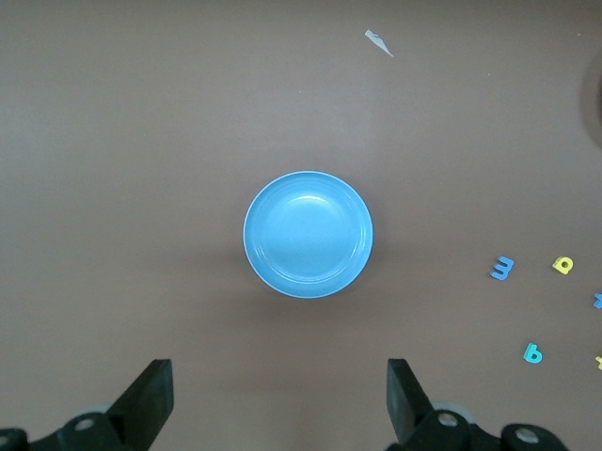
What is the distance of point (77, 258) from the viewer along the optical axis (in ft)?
1.938

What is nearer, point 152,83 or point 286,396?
point 152,83

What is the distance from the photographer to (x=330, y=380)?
0.618m

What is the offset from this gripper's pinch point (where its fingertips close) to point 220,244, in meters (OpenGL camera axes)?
(-0.123, 0.038, -0.421)

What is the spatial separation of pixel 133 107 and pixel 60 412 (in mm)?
537

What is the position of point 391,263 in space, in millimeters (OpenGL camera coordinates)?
(141, -55, -587)

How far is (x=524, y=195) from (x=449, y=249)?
0.143 meters

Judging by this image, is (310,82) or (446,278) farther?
(446,278)

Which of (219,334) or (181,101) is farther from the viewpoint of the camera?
(219,334)

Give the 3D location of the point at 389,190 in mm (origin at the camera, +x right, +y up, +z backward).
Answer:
(134, 62, -570)

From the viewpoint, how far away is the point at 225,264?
1.935 ft

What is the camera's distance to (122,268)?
0.592m

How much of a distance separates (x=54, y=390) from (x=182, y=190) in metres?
0.421

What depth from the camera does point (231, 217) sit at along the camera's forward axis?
579 mm

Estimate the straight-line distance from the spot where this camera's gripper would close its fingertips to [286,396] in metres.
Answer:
0.512

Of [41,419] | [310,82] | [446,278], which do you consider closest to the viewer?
[310,82]

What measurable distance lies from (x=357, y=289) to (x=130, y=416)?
50.2cm

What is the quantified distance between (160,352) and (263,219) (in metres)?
0.292

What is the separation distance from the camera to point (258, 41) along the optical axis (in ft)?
1.768

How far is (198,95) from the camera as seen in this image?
551 millimetres

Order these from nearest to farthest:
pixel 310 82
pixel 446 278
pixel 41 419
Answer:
pixel 310 82, pixel 446 278, pixel 41 419

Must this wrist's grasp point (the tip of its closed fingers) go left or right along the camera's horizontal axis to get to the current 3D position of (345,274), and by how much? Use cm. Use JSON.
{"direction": "right", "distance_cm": 7.6}

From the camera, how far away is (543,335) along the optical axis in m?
0.604

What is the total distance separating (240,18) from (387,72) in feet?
0.761

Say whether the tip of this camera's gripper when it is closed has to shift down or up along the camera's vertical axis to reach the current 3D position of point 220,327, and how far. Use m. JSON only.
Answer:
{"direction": "down", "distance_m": 0.101}

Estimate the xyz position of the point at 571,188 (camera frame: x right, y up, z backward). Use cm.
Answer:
(42.0, 6.5, -56.7)

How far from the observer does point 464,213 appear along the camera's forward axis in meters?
0.575
